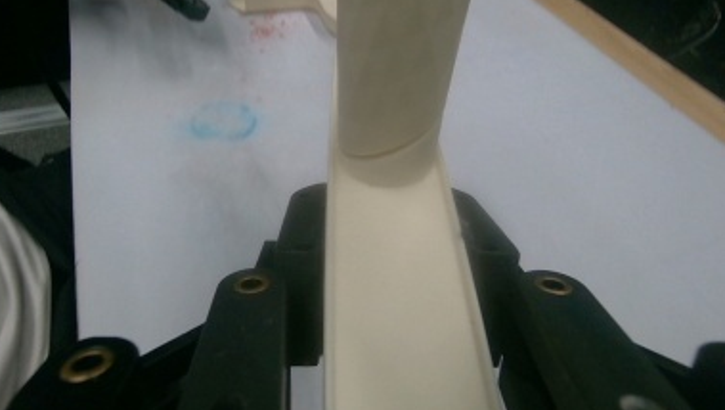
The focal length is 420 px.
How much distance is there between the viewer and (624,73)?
419 mm

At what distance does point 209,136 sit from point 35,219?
0.462ft

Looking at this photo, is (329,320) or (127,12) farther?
(127,12)

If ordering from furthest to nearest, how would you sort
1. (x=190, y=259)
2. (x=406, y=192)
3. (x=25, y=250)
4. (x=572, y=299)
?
1. (x=25, y=250)
2. (x=190, y=259)
3. (x=406, y=192)
4. (x=572, y=299)

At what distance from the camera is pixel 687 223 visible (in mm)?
304

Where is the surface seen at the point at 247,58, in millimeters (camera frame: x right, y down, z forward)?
(-102, -130, 364)

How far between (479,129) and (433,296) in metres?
0.29

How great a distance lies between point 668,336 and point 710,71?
5.874 ft

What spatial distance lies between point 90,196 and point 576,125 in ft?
1.23

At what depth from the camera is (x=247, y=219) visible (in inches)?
10.23

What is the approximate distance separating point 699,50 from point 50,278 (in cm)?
196.0

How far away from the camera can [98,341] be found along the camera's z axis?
6.0 cm

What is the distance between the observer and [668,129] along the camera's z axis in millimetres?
371

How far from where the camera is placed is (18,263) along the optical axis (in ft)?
0.81

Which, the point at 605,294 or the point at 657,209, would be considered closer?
the point at 605,294

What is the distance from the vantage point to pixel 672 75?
46.1 centimetres

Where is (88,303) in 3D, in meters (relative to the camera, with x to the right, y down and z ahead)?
(-0.146, 0.053, 0.214)

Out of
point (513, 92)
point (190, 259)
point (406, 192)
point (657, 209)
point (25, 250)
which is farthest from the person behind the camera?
point (513, 92)

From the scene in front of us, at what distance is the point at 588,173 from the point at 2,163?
1.619 ft

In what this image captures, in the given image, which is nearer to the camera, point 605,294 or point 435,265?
point 435,265

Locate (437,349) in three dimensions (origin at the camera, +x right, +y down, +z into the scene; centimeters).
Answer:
(1.3, 2.5, 7.1)

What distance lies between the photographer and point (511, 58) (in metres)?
0.41

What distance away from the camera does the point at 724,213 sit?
0.32m
